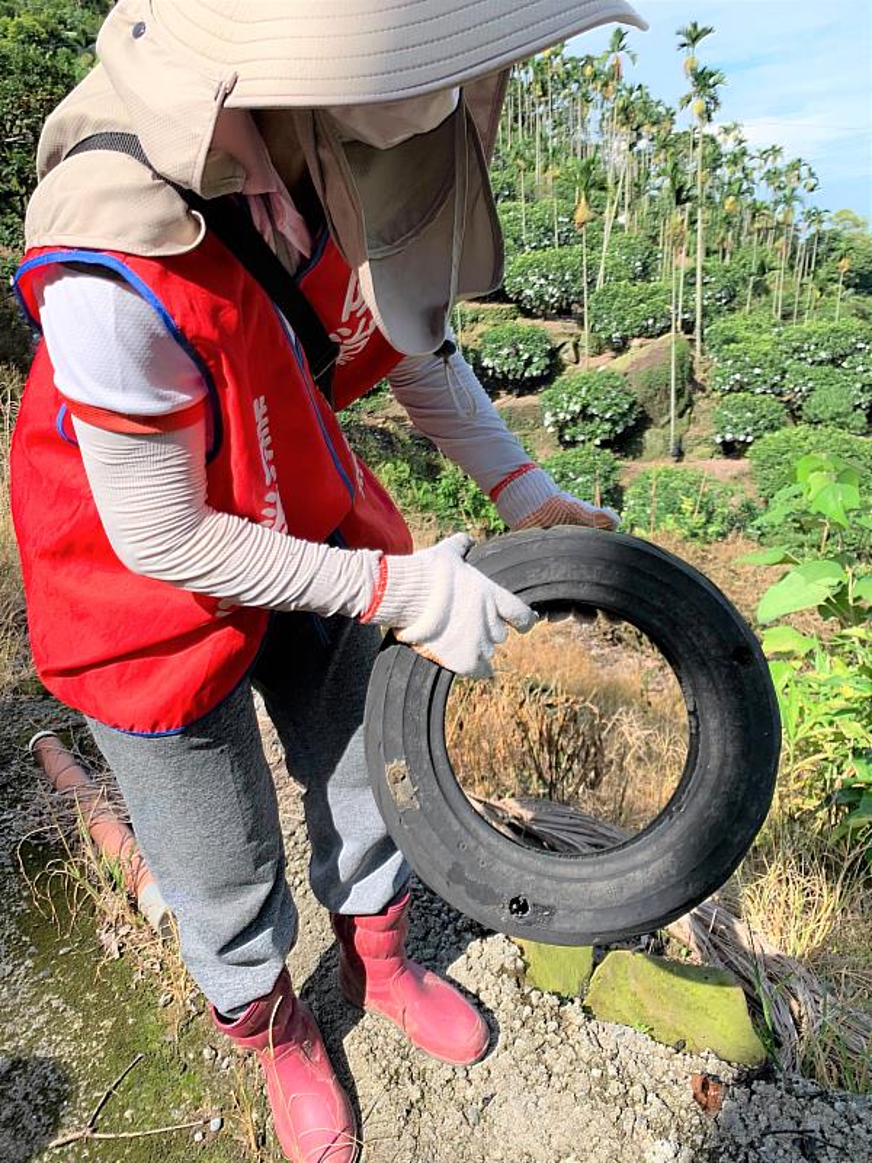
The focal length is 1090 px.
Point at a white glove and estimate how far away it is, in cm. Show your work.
Location: (446, 606)
Opposite edges: (380, 573), (525, 633)
Size in pixels = sqrt((525 - 380)^2 + (633 - 573)^2) = 157 px
Actual size: about 16.1 cm
Depth = focal length * actual size / size in pixels = 1090 * 16.1 / 157 = 111.8 cm
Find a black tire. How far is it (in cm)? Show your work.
Location: (680, 825)
Opposite edges: (439, 894), (733, 609)
Size in pixels = sqrt((733 - 439)^2 + (894 - 609)^2) = 409 px
Actual size: about 45.2 cm
Depth = focal length * actual size / size in pixels = 1090 * 45.2 / 409 = 120.5 cm
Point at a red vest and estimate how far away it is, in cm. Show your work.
Location: (247, 476)
Opposite edges: (82, 711), (321, 240)
Size in pixels = sqrt((321 - 82)^2 + (711 - 240)^2) = 528 px
Actual size: about 53.9 cm
Depth = focal length * actual size / size in pixels = 1090 * 53.9 / 528 = 111.3 cm
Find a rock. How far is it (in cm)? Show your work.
Location: (676, 1005)
Opposite edges: (593, 974), (765, 1050)
Size in pixels = sqrt((765 - 593)^2 + (1050 - 974)^2) = 188 px
Actual size: about 25.3 cm
Depth = focal length * actual size / size in pixels = 1090 * 25.3 / 188 = 146.7 cm
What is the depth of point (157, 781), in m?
1.188
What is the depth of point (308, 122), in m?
0.944
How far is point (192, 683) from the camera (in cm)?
112.9
